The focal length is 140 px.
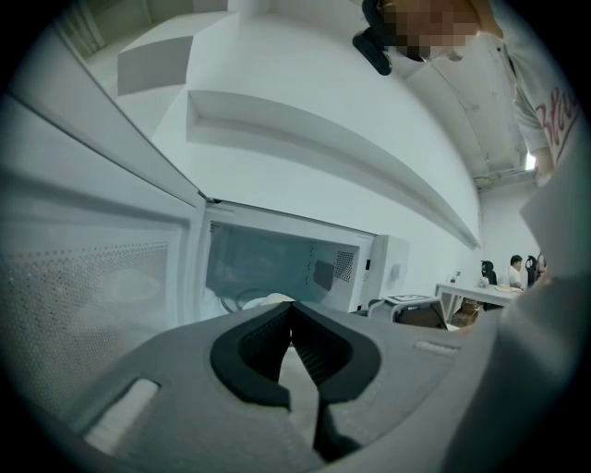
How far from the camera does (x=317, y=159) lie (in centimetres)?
61.5

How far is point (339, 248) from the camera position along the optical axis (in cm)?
34.0

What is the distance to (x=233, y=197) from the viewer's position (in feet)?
1.672

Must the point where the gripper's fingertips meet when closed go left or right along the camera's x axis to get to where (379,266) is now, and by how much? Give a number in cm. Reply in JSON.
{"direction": "right", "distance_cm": 17.4}

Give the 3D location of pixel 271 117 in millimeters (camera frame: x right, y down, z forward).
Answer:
(-89, -500, 488)

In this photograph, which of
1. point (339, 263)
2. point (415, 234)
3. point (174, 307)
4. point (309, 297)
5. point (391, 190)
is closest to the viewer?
point (174, 307)

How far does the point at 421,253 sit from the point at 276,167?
1.224 m

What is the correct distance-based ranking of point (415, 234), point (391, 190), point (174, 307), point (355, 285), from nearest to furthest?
point (174, 307), point (355, 285), point (391, 190), point (415, 234)

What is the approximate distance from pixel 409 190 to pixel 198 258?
1243mm

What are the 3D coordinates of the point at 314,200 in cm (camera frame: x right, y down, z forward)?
(9.6, -15.6, 60.8)

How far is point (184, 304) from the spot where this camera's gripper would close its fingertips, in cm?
15.1

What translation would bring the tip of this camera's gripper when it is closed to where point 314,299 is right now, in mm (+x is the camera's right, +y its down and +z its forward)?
(58, 146, 292)

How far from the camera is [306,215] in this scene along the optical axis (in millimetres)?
594

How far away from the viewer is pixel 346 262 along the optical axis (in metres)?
0.302

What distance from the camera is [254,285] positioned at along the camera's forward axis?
17.84 inches

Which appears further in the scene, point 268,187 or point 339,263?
point 268,187

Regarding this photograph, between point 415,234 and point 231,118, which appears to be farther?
point 415,234

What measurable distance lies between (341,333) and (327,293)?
315 mm

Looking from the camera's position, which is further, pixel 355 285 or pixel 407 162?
pixel 407 162

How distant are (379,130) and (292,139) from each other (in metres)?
0.455

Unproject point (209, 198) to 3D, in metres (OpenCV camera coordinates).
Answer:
(-0.122, -0.054, 0.182)

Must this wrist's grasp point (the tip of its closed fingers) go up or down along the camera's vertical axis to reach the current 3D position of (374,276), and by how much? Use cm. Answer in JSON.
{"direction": "down", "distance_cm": 3.6}

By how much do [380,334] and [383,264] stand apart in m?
0.245

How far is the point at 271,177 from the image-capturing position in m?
0.554

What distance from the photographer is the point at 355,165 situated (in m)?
0.682

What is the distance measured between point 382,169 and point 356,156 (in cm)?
20.1

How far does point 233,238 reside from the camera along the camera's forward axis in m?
0.438
